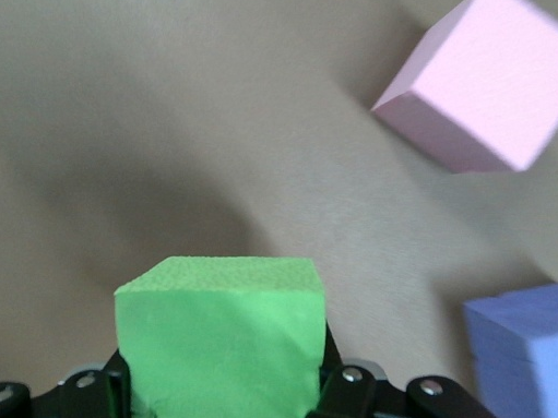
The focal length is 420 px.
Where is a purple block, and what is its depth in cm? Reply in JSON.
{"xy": [537, 338], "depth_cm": 18.0}
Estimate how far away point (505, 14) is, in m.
0.176
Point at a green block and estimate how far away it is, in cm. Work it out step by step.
Position in the image: (222, 335)
Edges: (119, 348), (323, 348)
Apparent span = 323 - 119 = 204 px
Real span ≈ 5.8 cm
Distance = focal length × real span / apparent span = 420 × 5.8 / 204 = 11.9 cm
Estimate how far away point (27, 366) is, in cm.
22.9
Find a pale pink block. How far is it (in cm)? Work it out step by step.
Position in the image: (489, 84)
Edges: (436, 159), (542, 10)
Apparent span = √((542 - 436)² + (159 - 10)²) = 183 px
Real span ≈ 8.2 cm
Distance = focal length × real span / apparent span = 420 × 8.2 / 183 = 18.8 cm
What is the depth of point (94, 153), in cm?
23.4
